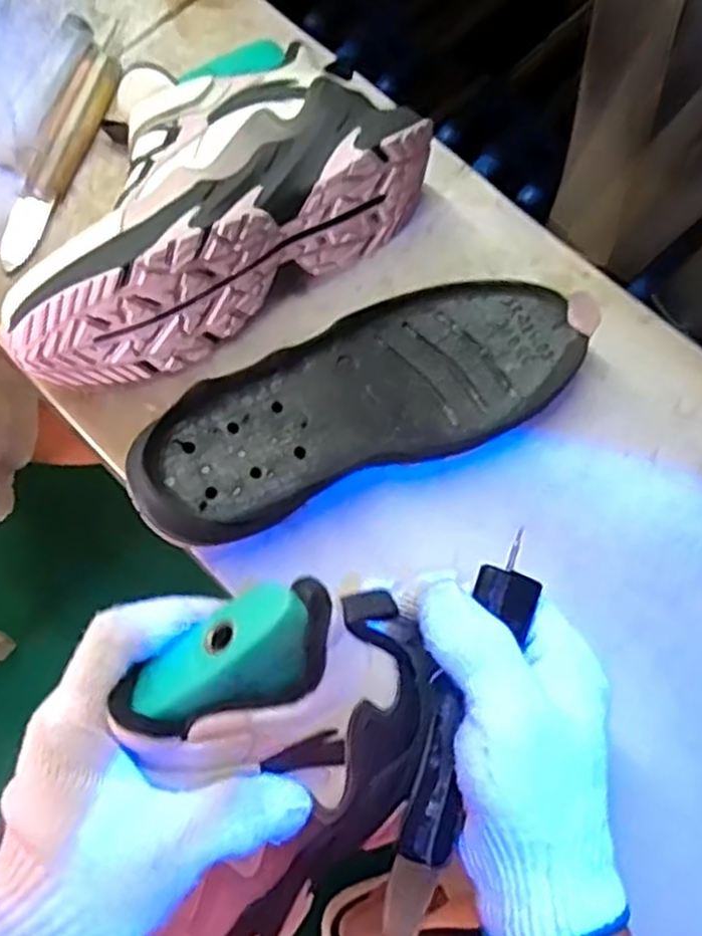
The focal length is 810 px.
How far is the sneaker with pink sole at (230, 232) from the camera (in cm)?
46.1
